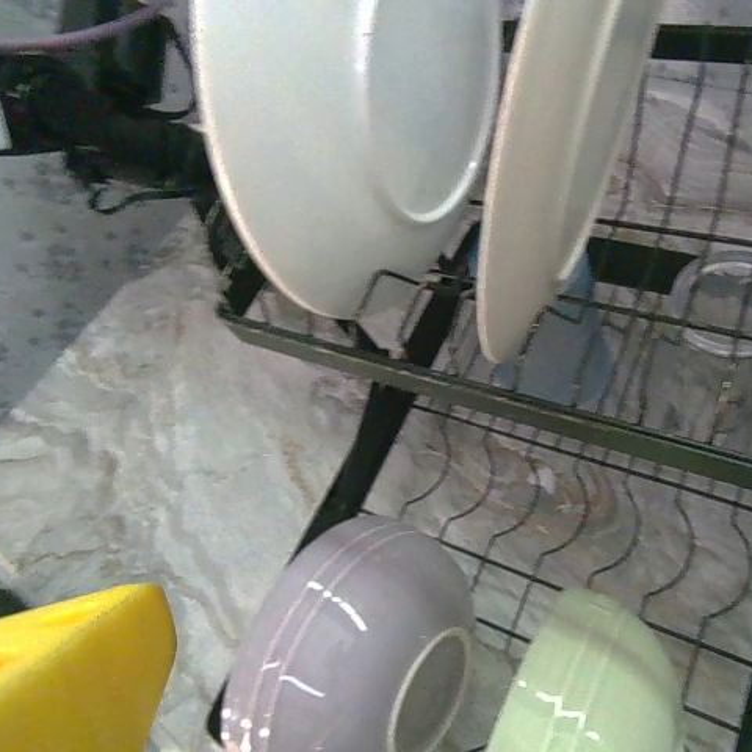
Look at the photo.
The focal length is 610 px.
Considering only down and up in the image, which one backs the gripper off from the plate located at (580,54)?
a: up
b: down
Answer: b
Imagine the robot picked up the plate located at (580,54) and placed it at the dish rack located at (549,497). Would it have moved the object closer to the camera or farther from the camera?
a: closer
b: farther
Answer: b
To get the dish rack located at (549,497) to the plate located at (580,54), which way does it have to go in the frame: down or up?
a: down
b: up
Answer: b
gripper stays still: does the dish rack located at (549,497) need to go right to line up with it?
a: No
b: Yes
Answer: a
In the camera image, which side of the gripper is the plate located at (580,54) on: left or right?
a: right
b: left
Answer: a
